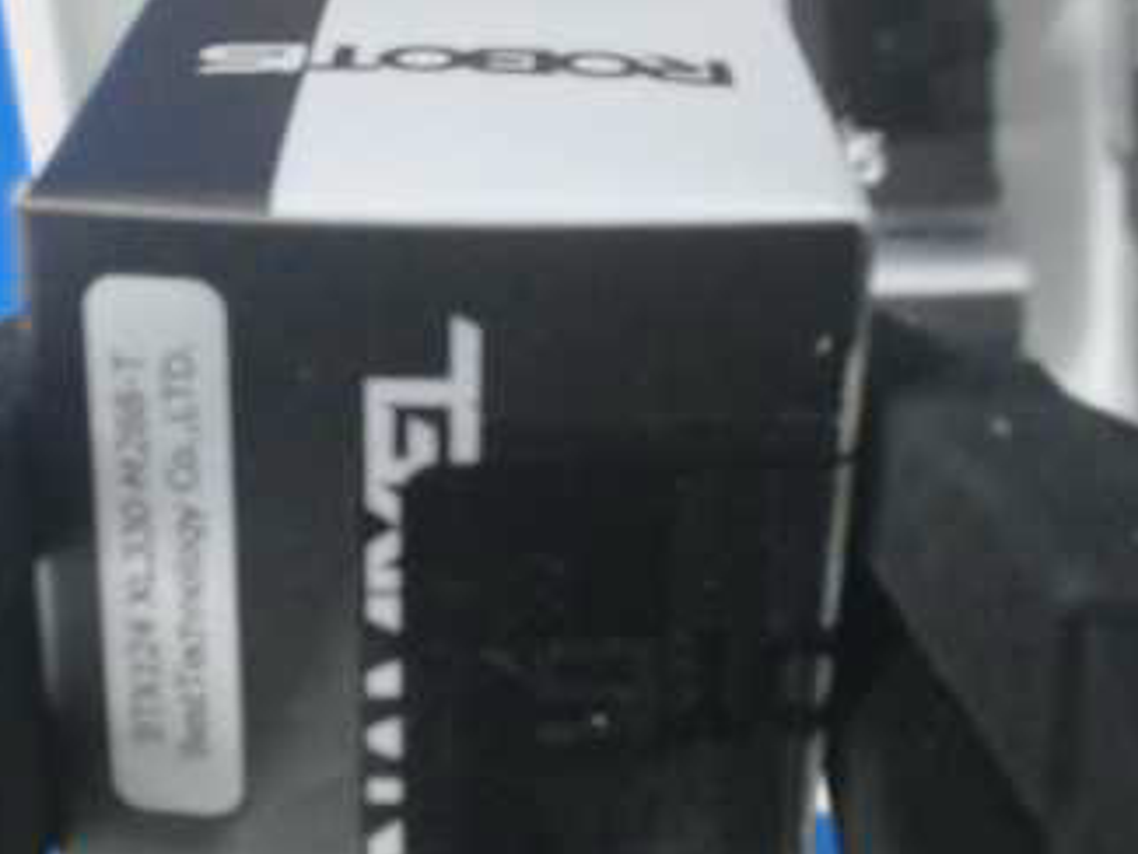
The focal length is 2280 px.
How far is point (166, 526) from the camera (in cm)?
12.7
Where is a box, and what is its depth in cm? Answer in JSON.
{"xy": [449, 292], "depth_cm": 11.9}
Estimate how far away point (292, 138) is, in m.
0.129
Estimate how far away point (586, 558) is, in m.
0.125
